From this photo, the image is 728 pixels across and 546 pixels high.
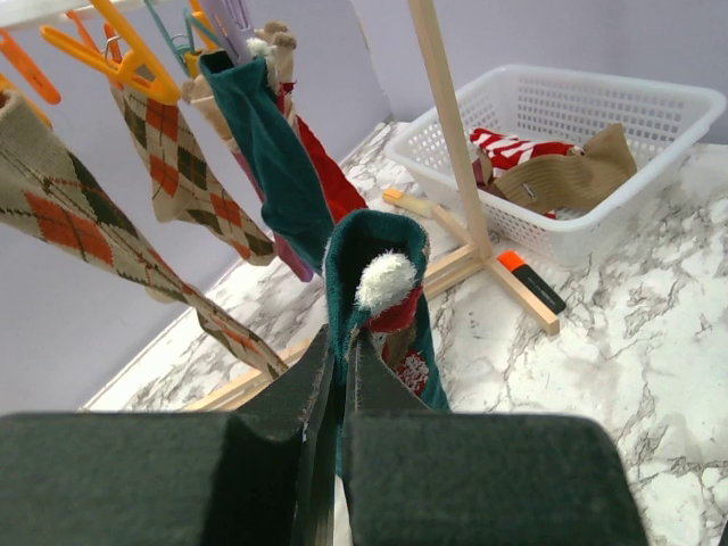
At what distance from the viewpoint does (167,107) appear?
458mm

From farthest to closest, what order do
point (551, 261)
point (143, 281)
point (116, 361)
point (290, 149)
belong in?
1. point (116, 361)
2. point (551, 261)
3. point (290, 149)
4. point (143, 281)

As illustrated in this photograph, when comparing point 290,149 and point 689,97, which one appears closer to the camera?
point 290,149

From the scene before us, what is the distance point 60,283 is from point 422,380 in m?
0.62

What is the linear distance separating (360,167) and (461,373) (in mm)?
511

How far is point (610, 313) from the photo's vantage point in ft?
1.53

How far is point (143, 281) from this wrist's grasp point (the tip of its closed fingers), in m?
0.15

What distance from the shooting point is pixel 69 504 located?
0.03m

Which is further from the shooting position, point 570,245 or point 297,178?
point 570,245

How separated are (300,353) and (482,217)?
0.27m

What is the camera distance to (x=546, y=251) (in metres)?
0.52

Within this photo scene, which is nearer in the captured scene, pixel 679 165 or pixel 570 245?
pixel 570 245

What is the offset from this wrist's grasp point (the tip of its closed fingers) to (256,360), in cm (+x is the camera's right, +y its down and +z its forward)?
(-7.7, 4.2, 18.5)

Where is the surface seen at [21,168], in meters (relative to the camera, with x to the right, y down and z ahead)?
(-0.140, -0.044, 0.178)

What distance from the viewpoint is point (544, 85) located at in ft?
2.15

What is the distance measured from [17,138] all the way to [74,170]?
2.4 centimetres

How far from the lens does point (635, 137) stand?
1.914 feet

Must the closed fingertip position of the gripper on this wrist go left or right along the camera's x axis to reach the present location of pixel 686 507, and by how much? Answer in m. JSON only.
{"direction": "right", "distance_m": 0.250}

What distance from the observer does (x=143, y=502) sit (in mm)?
29

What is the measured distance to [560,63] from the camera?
2.195 feet

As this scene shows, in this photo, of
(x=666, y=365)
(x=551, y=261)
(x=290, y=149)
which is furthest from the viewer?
(x=551, y=261)

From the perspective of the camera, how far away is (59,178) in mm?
189

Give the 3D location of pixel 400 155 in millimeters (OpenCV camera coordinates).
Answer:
(50, -186, 673)

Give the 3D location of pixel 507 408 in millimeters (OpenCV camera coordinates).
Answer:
(138, 128, 438)

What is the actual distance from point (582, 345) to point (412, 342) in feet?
1.14

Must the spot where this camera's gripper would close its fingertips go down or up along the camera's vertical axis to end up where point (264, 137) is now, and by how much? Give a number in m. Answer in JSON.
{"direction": "up", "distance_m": 0.107}

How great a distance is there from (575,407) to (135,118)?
0.53 m
